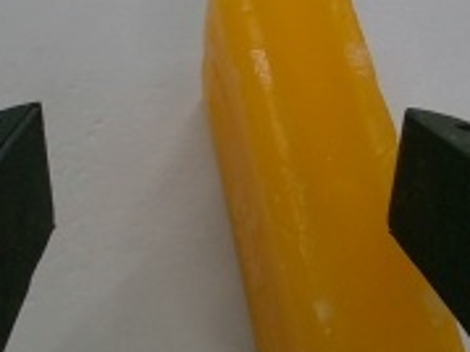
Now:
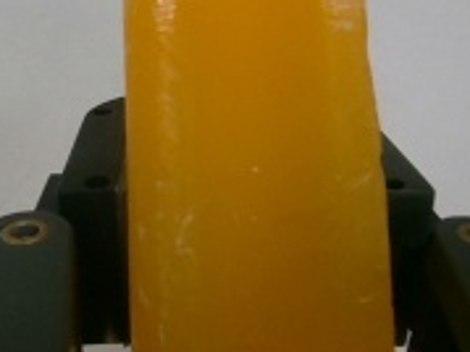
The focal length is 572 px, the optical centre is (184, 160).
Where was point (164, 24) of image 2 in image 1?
moved
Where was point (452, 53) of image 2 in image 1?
out of view
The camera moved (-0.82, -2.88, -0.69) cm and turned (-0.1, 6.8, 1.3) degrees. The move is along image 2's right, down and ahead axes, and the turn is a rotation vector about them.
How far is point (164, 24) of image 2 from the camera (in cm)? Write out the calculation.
Match in image 1: it moved, so can't triangulate
Estimated depth ≈ 7.4 cm
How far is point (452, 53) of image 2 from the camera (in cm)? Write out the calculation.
Match in image 1: out of view, so can't triangulate
Estimated depth ≈ 23.0 cm
